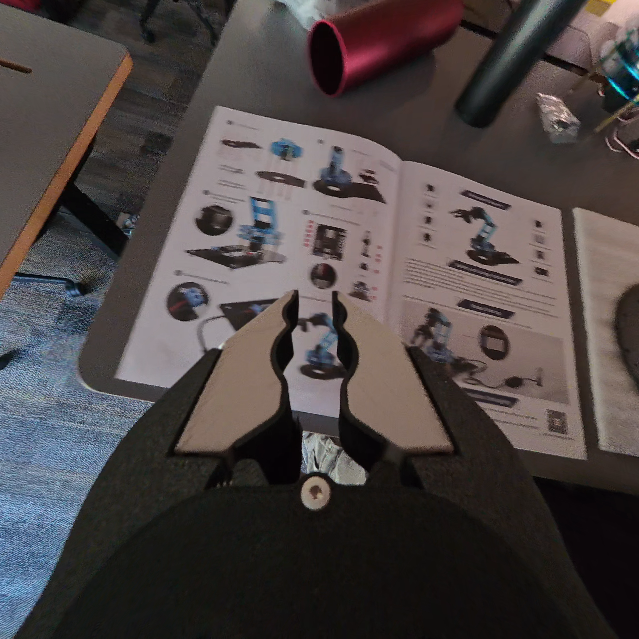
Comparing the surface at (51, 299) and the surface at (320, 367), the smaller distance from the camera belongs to the surface at (320, 367).
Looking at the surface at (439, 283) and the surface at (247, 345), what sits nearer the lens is the surface at (247, 345).
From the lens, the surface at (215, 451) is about 0.063 meters away.
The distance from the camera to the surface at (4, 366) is 1.084 meters.
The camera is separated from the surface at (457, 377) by 0.252 meters.
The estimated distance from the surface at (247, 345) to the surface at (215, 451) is 0.039 meters.
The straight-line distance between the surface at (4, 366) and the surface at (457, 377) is 1.638 meters.
